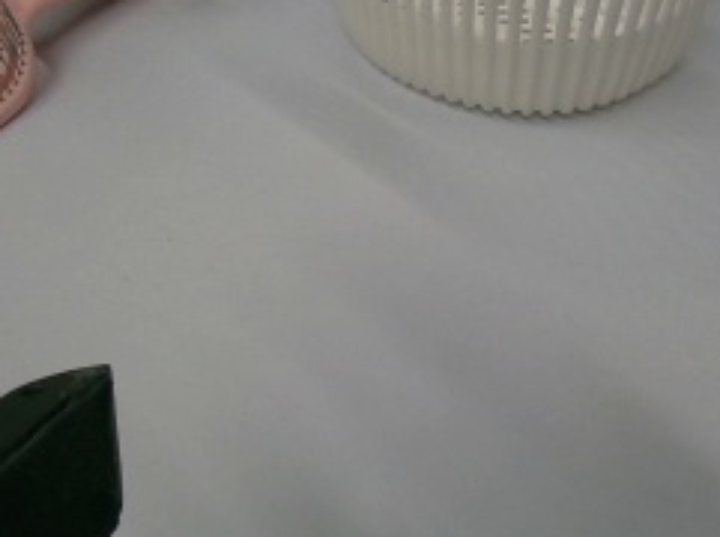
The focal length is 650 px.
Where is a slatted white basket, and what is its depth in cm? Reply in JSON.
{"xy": [545, 46], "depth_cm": 21.5}
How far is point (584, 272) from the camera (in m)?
0.20
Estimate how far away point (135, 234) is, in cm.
22.6
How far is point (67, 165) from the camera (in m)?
0.25
